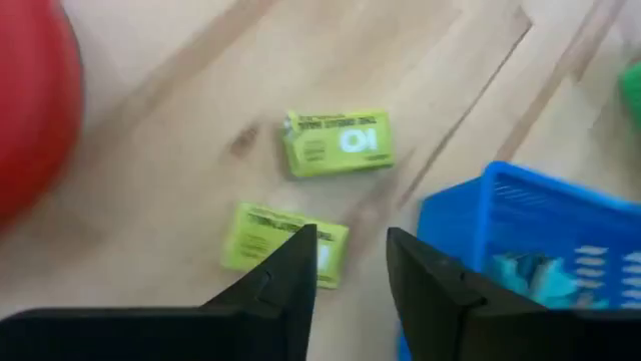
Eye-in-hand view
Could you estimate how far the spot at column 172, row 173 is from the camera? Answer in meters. 0.174 m or so.
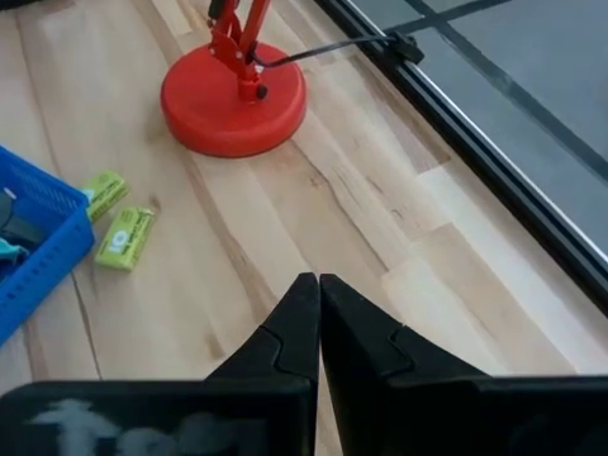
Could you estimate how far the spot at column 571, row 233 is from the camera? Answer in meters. 0.348 m or so.
